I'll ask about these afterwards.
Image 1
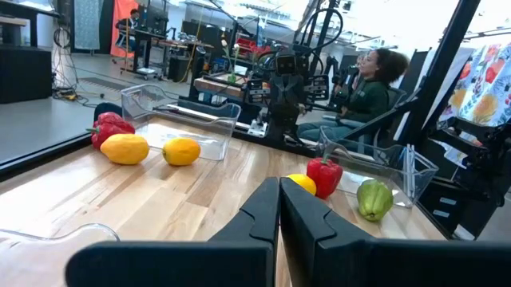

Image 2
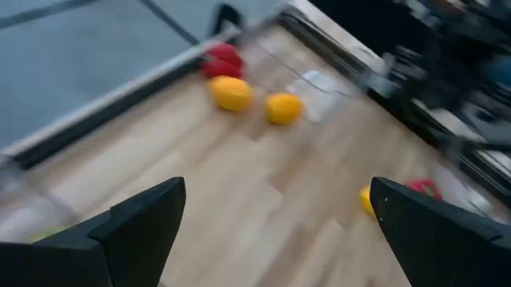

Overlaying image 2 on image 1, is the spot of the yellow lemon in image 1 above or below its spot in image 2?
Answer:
below
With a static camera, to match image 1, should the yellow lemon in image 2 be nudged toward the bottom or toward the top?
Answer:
toward the bottom
